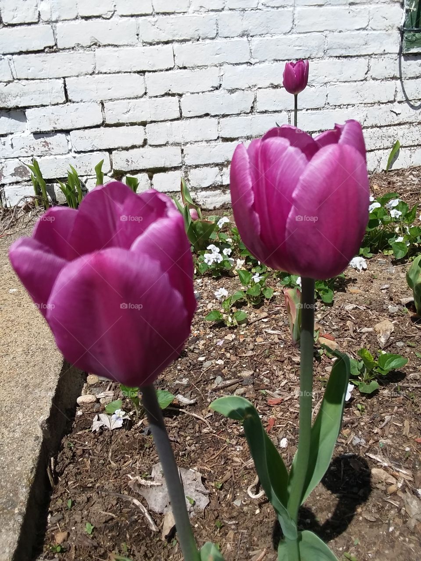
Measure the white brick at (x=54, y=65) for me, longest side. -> The true length of the white brick at (x=54, y=65), not its pixel size, is 0.20 m.
